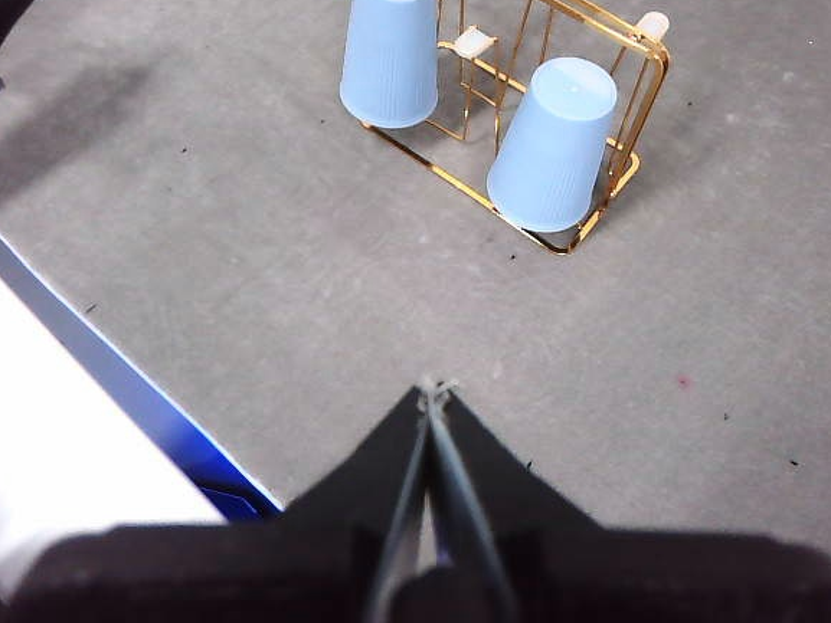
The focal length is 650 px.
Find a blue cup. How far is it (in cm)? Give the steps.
Location: (388, 89)
Edge pixels: (346, 41), (435, 41)
Span in pixels = 435 - 346 = 89 px
Physical span ≈ 6.5 cm
Distance from the camera = focal length · physical span / span in pixels = 650 · 6.5 / 89 = 47.5 cm
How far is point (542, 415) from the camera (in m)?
0.468
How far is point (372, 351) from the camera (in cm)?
48.6
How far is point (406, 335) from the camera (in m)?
0.492
